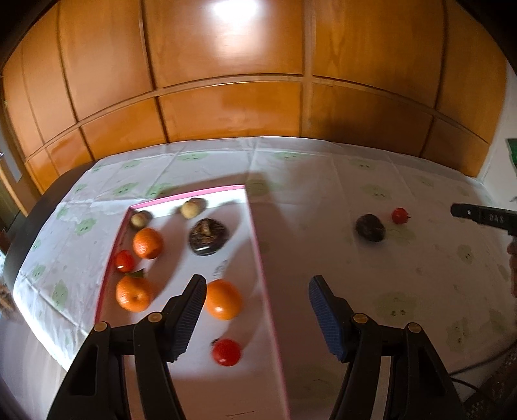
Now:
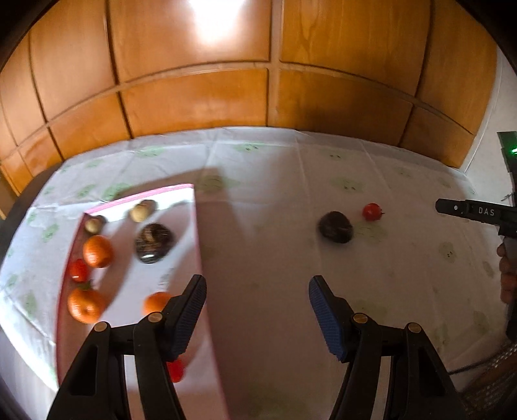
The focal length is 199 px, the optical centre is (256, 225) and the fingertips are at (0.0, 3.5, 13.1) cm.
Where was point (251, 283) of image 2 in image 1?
[301, 274]
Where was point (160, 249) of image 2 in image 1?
[216, 242]
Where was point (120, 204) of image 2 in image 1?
[168, 201]
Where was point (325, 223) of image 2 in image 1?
[362, 223]
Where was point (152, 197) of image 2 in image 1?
[202, 196]
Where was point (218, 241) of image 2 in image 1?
[269, 237]
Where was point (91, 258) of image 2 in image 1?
[141, 249]
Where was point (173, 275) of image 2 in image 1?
[226, 266]
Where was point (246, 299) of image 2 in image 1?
[298, 288]
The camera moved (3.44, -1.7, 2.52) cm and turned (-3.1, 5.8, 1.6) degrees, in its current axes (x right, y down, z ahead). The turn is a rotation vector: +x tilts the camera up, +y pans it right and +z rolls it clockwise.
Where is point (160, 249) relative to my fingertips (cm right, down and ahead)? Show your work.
Same point in image 1: (216, 242)
Lens distortion: too large to triangulate
Estimated depth: about 18.9 cm
Right of the camera: about -10.0 cm
Down from the camera: about 2.6 cm
From the fingertips = (right, down, depth) - fingertips = (-10.0, 2.6, 18.9) - (0.0, 3.5, 13.1) = (-10.0, -0.9, 5.8) cm
If I closed now, would that point be between the fingertips? no
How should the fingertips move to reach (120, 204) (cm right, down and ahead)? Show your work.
Same point in image 1: (168, 201)
Lens distortion: too large to triangulate
Estimated depth: about 22.6 cm
Right of the camera: about -18.8 cm
Down from the camera: about -2.9 cm
From the fingertips = (right, down, depth) - fingertips = (-18.8, -2.9, 22.6) - (0.0, 3.5, 13.1) = (-18.8, -6.4, 9.5) cm
If I closed now, would that point be between the fingertips? no
